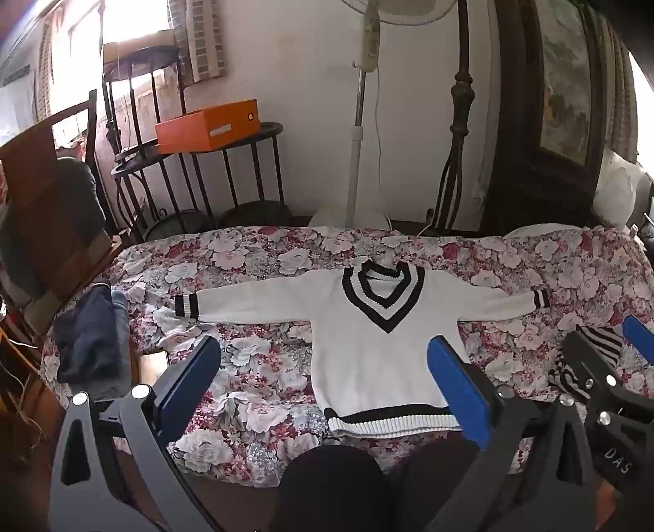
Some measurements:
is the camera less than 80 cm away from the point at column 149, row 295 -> yes
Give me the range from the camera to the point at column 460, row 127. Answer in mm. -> ~649 mm
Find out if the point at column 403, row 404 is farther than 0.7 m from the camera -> no
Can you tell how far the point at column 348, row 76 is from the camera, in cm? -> ~80.1 cm
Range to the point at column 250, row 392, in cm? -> ~43.9 cm
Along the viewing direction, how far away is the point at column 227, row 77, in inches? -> ~31.8 in
